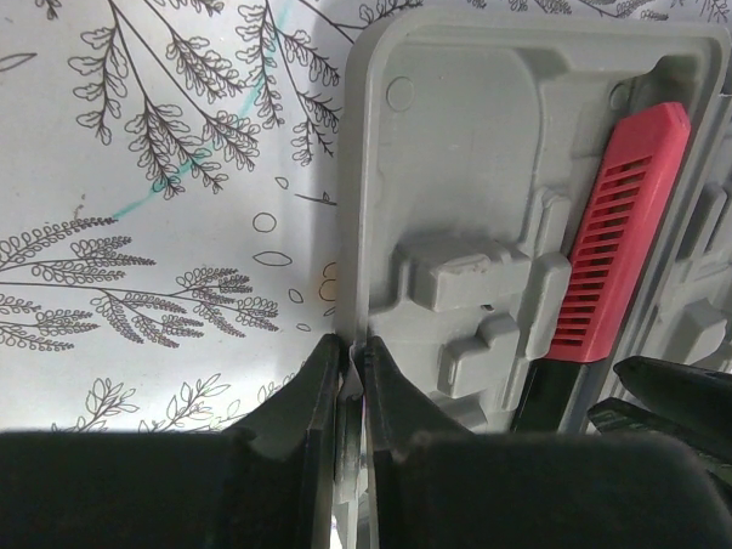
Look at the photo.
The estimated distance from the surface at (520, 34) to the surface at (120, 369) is 13.5 cm.
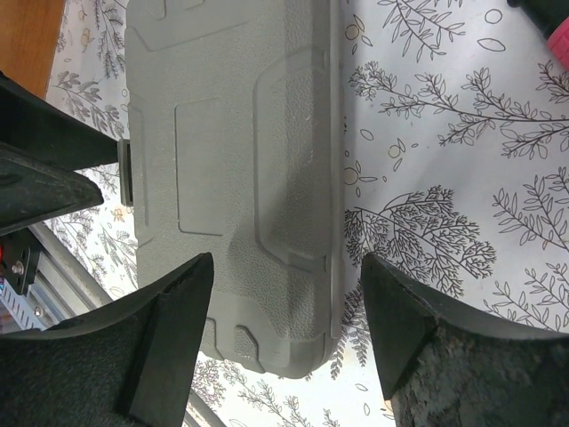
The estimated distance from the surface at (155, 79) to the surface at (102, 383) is 15.9 cm.
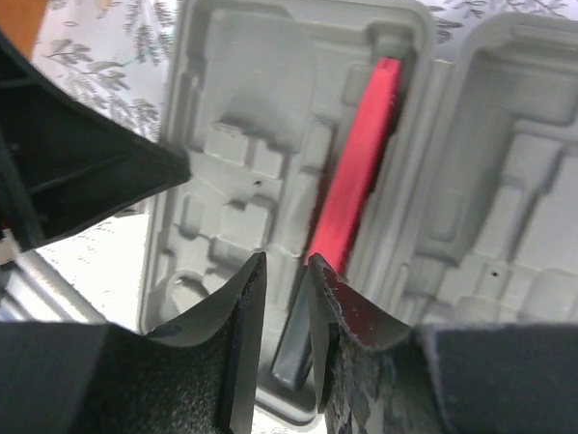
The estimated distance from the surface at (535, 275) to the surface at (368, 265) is 6.6 cm.
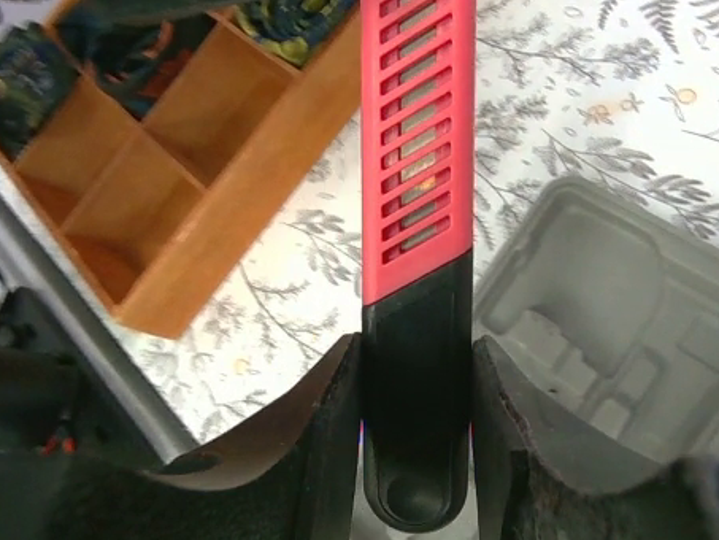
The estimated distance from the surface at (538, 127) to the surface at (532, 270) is 8.0 cm.
